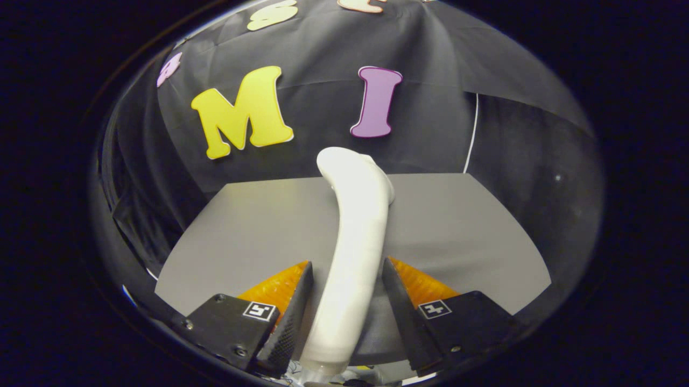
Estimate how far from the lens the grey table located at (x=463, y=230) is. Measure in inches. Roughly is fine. It's 6 in away.
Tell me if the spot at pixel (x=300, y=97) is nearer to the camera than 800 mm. Yes
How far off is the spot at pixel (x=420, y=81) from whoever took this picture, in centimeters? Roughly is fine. Estimated at 39 cm.
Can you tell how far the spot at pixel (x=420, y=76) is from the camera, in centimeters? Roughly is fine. About 38 cm.
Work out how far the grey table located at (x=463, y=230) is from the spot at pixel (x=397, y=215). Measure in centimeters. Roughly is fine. 8 cm
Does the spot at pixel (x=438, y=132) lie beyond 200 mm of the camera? Yes
